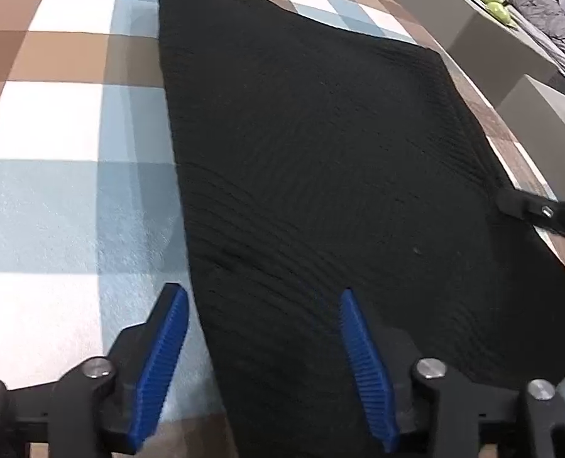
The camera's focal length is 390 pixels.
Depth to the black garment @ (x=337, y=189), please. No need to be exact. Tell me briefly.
The distance between the lens and the black garment @ (x=337, y=189) is 230 mm.

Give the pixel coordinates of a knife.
This photo doesn't show any knife.

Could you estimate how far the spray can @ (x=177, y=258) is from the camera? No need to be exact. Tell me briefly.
I don't see the spray can anywhere in the frame.

